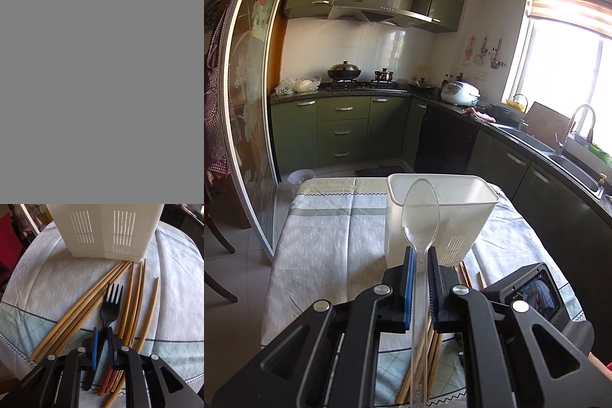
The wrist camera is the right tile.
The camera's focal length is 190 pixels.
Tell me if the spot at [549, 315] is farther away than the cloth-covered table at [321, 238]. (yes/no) no
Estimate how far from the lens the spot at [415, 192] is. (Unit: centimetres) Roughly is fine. The depth is 15 cm.
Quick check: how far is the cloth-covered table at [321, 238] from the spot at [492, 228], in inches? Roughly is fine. 15 in or so.
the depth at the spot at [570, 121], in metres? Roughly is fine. About 0.82 m.
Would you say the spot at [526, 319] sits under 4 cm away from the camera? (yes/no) no
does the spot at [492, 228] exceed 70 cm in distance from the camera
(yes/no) no
